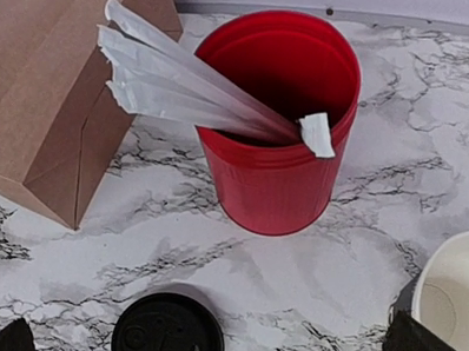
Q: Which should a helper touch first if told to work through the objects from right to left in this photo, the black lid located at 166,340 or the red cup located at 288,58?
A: the red cup
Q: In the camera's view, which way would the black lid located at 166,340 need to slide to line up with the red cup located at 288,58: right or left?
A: right
